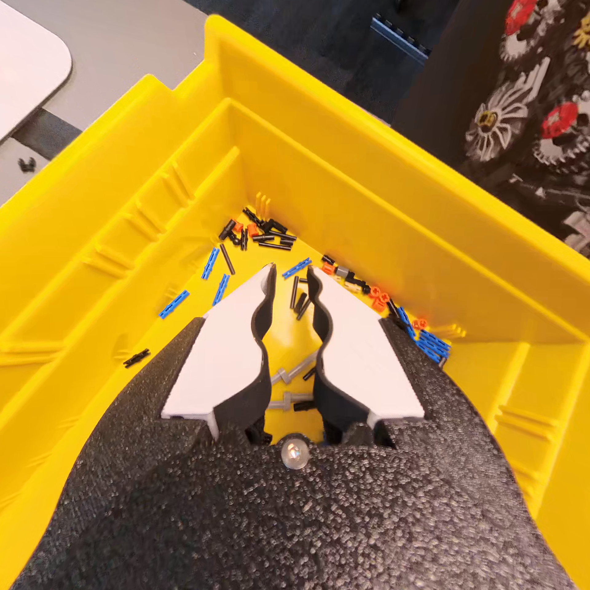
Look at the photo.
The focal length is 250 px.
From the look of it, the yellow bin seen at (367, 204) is 12.0 centimeters from the camera.
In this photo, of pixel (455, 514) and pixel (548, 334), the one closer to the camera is pixel (455, 514).
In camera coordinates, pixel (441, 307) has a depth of 15.4 centimeters.
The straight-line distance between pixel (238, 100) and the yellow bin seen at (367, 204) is 7.5 centimeters.
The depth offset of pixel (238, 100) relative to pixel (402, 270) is -3.4 centimeters.
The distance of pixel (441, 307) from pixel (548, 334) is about 4.8 centimeters.
